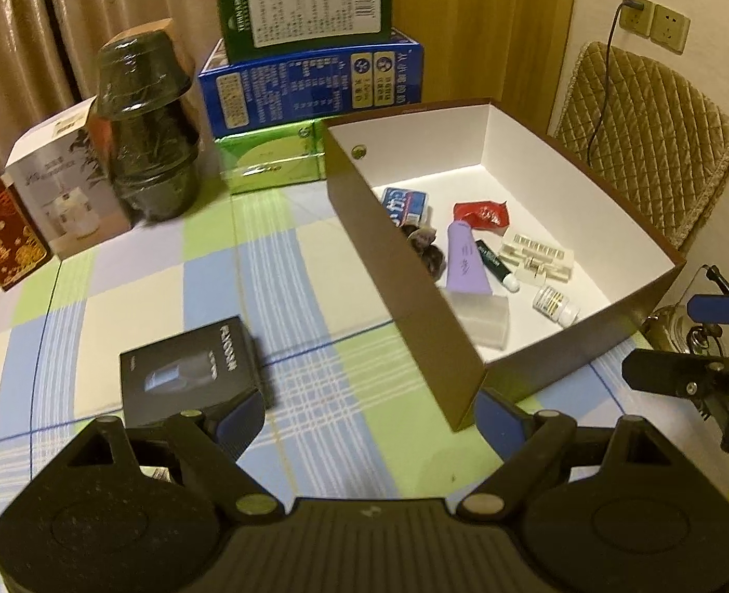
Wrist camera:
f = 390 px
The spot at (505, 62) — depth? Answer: 716mm
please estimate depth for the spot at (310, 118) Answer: 464mm
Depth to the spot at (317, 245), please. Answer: 455mm
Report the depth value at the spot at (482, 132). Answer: 509mm
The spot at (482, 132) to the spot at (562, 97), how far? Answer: 532mm
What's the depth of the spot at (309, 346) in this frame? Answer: 369mm
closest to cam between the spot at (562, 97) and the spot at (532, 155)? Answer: The spot at (532, 155)
